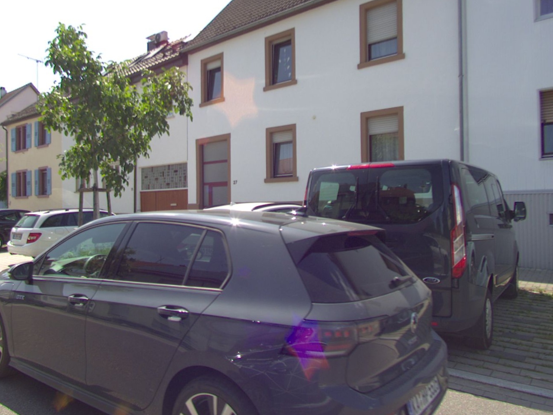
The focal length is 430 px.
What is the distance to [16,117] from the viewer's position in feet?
90.3

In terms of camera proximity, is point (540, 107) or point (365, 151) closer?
point (540, 107)

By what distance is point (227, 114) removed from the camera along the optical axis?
15607 mm

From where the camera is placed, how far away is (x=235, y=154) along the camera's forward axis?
15370mm

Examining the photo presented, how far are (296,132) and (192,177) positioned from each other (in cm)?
496

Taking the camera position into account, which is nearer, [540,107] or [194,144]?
[540,107]

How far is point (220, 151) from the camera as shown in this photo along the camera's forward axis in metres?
16.6

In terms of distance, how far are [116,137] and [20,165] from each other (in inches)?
835

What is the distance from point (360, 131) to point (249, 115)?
4.15 meters

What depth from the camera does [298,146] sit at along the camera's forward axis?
13861 millimetres

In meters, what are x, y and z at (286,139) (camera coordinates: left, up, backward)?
(-0.31, 2.18, -14.33)

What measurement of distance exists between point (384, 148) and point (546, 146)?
3.80m

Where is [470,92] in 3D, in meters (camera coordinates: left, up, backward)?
(-4.64, 2.72, -11.10)

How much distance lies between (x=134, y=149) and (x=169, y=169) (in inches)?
327

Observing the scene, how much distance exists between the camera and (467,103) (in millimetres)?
11147

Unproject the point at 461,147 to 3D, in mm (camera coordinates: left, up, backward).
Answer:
(-4458, 1434, -11210)

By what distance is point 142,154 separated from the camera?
384 inches

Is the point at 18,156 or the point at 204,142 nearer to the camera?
the point at 204,142

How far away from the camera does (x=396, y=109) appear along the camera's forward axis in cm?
1209

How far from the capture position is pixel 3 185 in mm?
26822

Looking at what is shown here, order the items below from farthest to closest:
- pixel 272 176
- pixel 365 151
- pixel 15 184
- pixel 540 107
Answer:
pixel 15 184
pixel 272 176
pixel 365 151
pixel 540 107

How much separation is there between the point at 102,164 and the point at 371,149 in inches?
299

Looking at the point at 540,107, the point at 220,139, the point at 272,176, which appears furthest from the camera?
the point at 220,139
